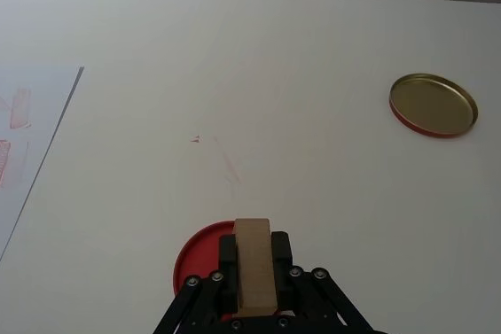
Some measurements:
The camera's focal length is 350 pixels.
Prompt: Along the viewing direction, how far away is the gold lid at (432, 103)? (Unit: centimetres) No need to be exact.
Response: Roughly 28 cm.

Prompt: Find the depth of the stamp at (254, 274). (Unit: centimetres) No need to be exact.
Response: Roughly 16 cm.

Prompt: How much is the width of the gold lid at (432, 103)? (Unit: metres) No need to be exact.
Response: Roughly 0.07 m.

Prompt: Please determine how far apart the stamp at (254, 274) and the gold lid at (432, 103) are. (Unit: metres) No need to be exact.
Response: Roughly 0.22 m.

